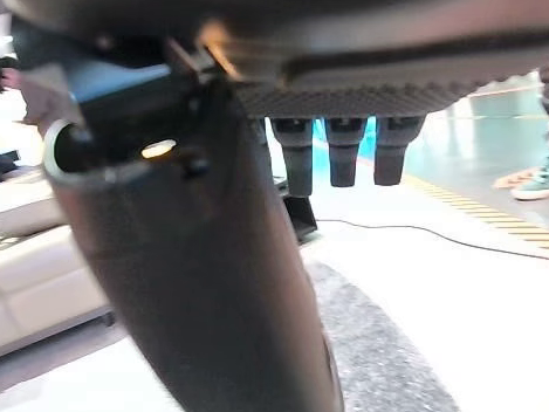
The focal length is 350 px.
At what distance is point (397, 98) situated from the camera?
0.07 metres

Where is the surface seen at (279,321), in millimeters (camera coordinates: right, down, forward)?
(1, 22, 68)

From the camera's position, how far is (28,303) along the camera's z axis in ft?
3.38

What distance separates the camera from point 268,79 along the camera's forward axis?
0.06m

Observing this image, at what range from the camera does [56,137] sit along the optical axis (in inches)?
2.24

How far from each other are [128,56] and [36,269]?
1168mm

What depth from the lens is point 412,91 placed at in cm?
6.4

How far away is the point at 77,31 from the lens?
0.05 metres

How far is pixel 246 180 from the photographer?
6.1 centimetres

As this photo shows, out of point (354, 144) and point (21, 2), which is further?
point (354, 144)

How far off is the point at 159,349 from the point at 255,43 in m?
0.05

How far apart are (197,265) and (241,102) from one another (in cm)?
3.3

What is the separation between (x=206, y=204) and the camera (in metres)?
0.06

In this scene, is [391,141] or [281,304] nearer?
[281,304]

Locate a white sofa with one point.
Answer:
(8, 275)

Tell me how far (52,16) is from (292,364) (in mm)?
70

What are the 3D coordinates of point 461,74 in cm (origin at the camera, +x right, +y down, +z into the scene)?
(3.1, -2.2, 5.6)

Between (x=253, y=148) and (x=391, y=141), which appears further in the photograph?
(x=391, y=141)
